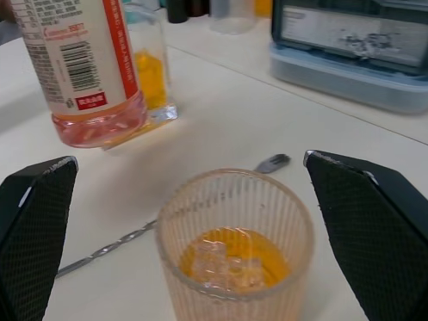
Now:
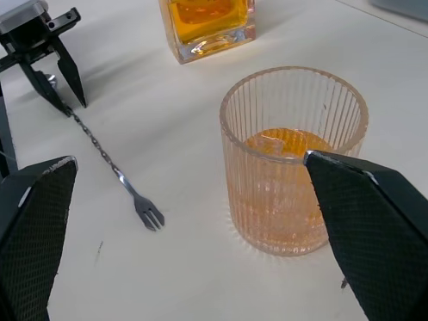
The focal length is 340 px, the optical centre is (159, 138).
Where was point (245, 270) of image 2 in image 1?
out of view
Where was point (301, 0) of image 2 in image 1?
[213, 75]
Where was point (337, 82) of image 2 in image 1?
[272, 184]
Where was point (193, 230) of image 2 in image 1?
out of view
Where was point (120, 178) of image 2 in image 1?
hidden
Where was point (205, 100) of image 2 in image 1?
[134, 189]
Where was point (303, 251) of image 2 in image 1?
out of view
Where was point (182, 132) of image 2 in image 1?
[113, 230]
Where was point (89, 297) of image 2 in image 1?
out of view
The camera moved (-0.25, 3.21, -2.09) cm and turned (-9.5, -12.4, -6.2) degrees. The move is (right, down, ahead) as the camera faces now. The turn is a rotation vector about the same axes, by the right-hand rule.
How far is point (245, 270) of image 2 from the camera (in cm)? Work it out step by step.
Match in image 1: out of view, so can't triangulate
Depth by eye ≈ 21.0 cm
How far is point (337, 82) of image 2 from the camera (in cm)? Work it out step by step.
Match in image 1: (272, 184)
Lens distortion: small
Corrected for the turn = (272, 184) rotated by (9.5, 12.4, 6.2) degrees = (356, 146)
Shift in y = 146 − 82 = 64 px
Pixels from centre = 146 − 138 = 8 px
Depth = (focal length × move down − pixels from centre × move ahead) / shift = (340 × 3.21 − 8 × (-2.09)) / 64 = (1091.4 − (-16.72)) / 64 = 1108.12 / 64 = 17.3 cm
